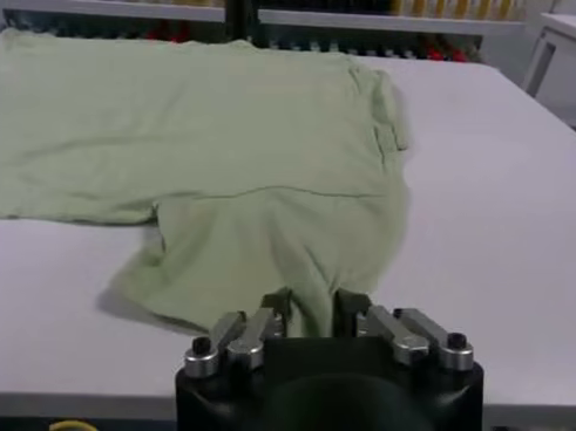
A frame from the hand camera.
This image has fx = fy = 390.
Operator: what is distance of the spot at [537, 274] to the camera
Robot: around 299 millimetres
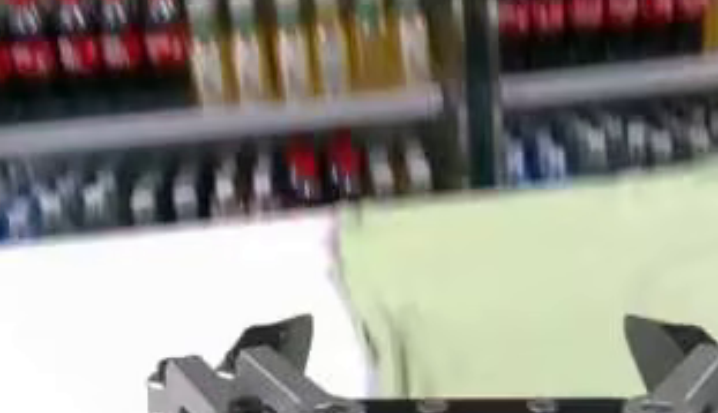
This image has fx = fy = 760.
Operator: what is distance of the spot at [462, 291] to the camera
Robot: around 435 millimetres
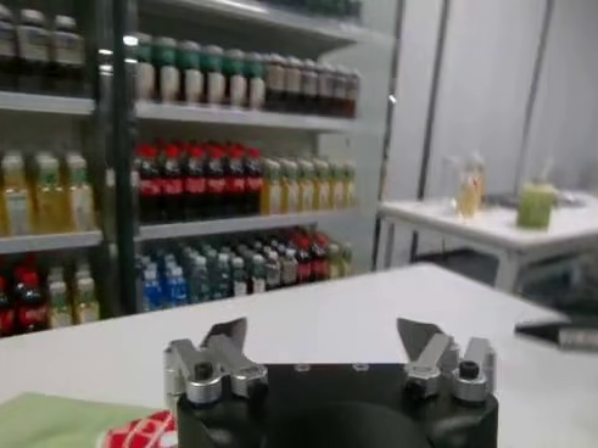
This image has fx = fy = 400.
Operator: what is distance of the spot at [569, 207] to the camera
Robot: around 1802 millimetres
